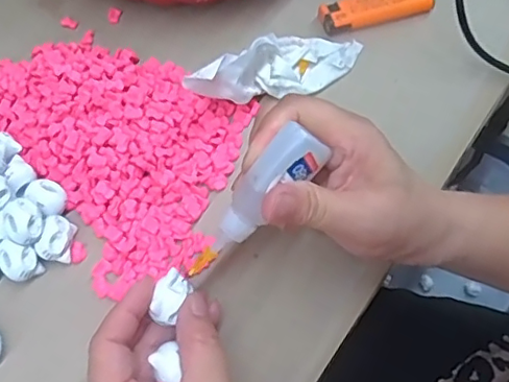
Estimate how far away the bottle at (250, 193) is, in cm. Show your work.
Opposite edges: (312, 135), (192, 277)
Physical size ≈ 9.1 cm
Size in the image = √((312 − 192)² + (277 − 135)²) = 186 px
Focal length ≈ 580 px
Depth = focal length × physical size ÷ size in the image = 580 × 9.1 ÷ 186 = 28.4 cm
